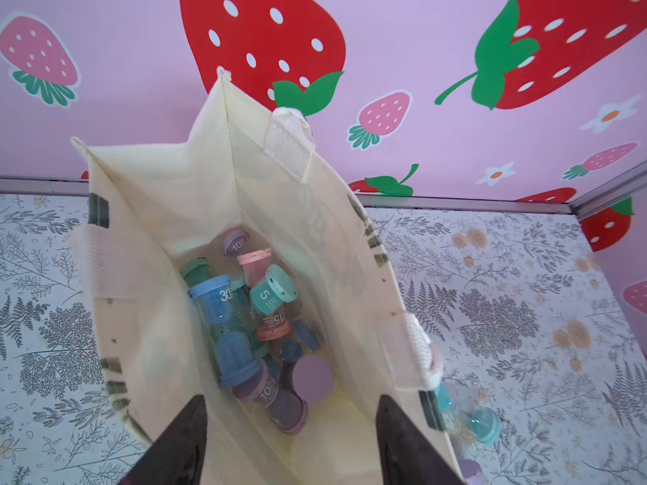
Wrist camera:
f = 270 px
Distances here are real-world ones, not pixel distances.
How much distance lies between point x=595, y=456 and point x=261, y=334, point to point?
Around 20in
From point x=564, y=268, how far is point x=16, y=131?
Around 35in
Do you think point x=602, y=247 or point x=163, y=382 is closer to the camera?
Point x=163, y=382
